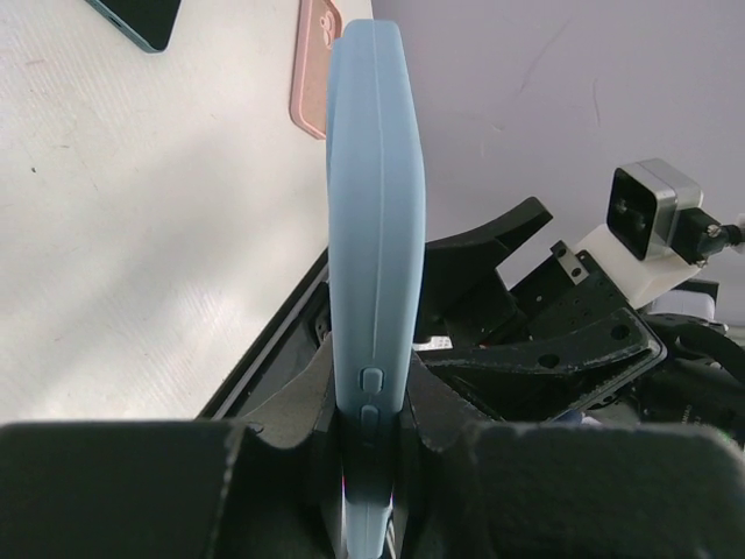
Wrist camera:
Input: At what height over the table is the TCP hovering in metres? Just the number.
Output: 0.209
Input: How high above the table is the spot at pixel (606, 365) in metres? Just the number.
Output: 0.291
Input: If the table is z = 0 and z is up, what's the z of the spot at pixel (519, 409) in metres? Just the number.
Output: 0.255
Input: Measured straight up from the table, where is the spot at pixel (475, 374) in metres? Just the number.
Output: 0.234
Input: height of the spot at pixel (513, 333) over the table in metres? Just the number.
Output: 0.245
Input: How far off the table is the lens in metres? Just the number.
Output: 0.261
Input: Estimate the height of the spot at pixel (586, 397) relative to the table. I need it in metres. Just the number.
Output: 0.284
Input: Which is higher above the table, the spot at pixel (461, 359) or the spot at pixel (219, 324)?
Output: spot at pixel (461, 359)
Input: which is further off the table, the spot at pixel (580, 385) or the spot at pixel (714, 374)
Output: spot at pixel (714, 374)
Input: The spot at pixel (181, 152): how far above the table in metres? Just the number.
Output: 0.000
